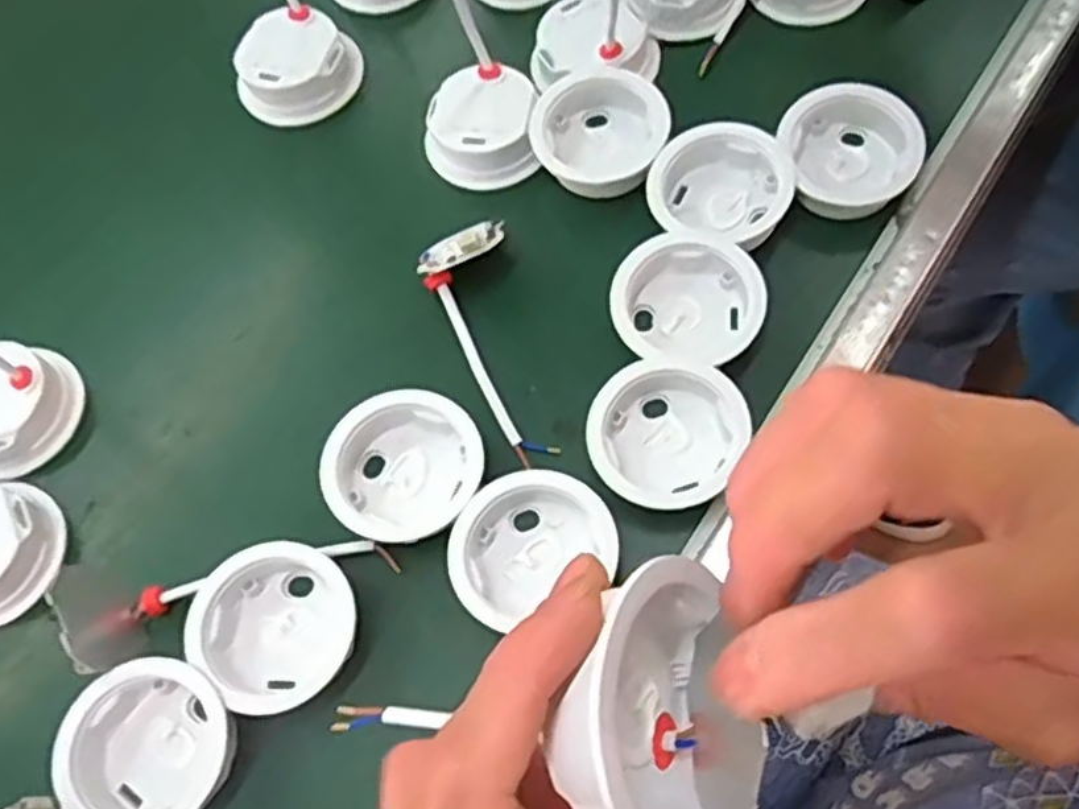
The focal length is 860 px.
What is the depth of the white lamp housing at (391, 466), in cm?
39.9
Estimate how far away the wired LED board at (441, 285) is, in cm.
41.9
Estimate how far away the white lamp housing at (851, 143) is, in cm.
43.5
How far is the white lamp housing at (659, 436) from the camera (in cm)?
39.8
